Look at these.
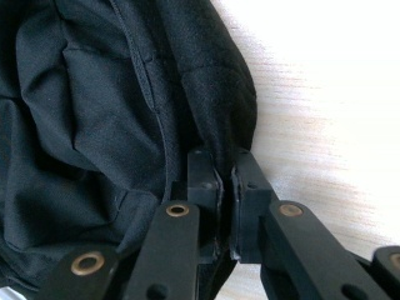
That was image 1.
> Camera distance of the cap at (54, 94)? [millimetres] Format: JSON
{"answer_mm": 104}
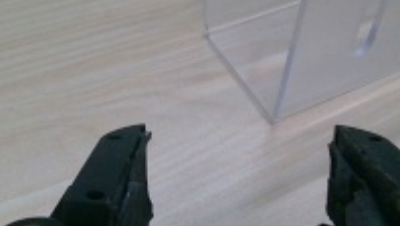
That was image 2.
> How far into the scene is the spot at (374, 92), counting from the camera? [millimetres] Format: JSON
{"answer_mm": 208}
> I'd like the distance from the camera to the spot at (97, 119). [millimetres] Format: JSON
{"answer_mm": 196}
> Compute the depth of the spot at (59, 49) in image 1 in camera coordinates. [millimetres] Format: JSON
{"answer_mm": 103}
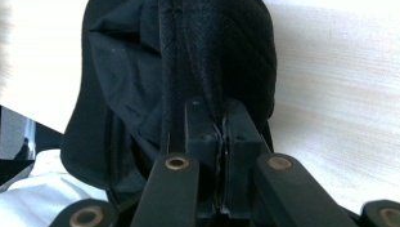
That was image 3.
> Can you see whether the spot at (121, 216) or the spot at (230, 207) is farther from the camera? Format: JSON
{"answer": "spot at (230, 207)"}
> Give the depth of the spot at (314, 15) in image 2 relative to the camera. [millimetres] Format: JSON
{"answer_mm": 147}
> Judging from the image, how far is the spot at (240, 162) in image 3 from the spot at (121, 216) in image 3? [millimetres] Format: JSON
{"answer_mm": 36}
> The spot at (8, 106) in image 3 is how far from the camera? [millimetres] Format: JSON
{"answer_mm": 447}
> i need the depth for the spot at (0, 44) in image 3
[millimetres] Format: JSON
{"answer_mm": 439}
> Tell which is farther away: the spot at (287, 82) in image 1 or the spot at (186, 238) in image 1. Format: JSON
{"answer": "spot at (287, 82) in image 1"}
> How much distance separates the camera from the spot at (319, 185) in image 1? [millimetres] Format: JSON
{"answer_mm": 128}
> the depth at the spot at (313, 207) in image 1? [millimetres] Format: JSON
{"answer_mm": 132}
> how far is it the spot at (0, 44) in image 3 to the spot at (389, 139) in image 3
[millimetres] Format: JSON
{"answer_mm": 537}
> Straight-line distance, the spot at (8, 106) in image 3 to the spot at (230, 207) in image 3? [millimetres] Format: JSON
{"answer_mm": 489}
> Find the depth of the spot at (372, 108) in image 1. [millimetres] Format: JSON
{"answer_mm": 114}
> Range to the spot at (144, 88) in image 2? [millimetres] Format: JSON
{"answer_mm": 208}
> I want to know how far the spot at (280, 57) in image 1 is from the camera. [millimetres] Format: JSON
{"answer_mm": 125}
